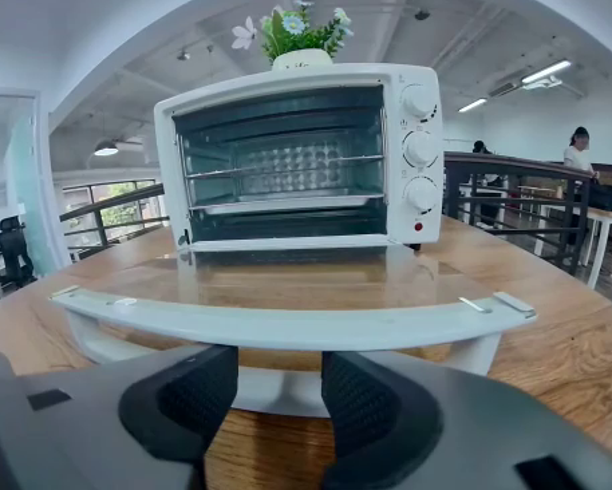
I'd like the distance from the camera to the oven at column 304, row 155. In centimetres, please. Estimated at 48.7 cm.
How far is the surface at column 405, row 198 from where the picture was taken in centimetres? Roughly 27.4 cm from the viewpoint.
Say how far the oven at column 304, row 155 is from the surface at column 405, row 198. In centimetres, please. It comes to 30.2 cm.
Are the camera and the surface at column 185, row 114 separated by more than 10 cm? Yes
which one is more distant the surface at column 172, row 80 or the surface at column 390, row 197 The surface at column 172, row 80 is further.
The surface at column 185, row 166 farther than the surface at column 354, row 85 by in centimetres? About 5.7 cm.
